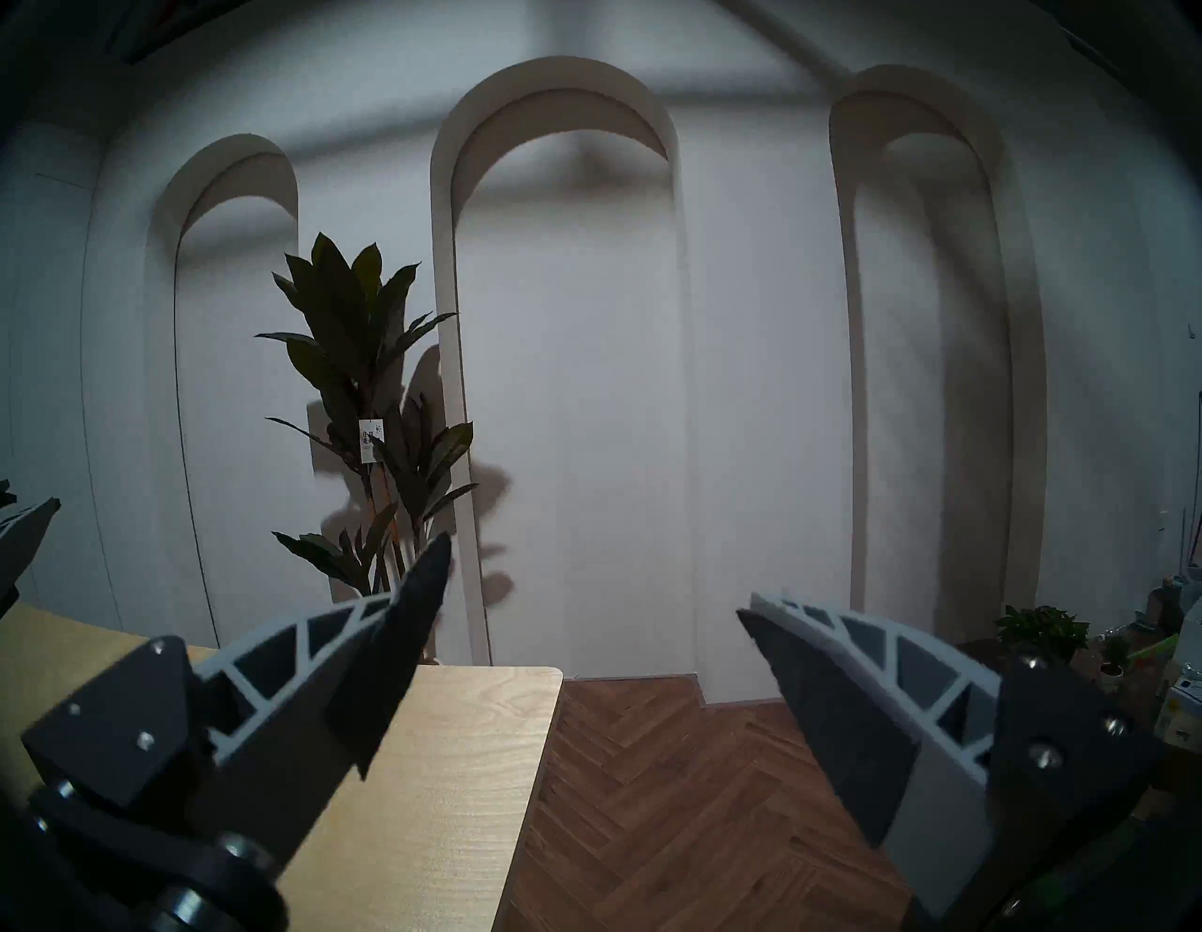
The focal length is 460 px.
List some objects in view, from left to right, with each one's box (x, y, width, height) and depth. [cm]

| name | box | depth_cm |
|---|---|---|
| tall green potted plant | [257, 233, 216, 362] | 120.1 |
| small green plant | [273, 503, 125, 93] | 127.4 |

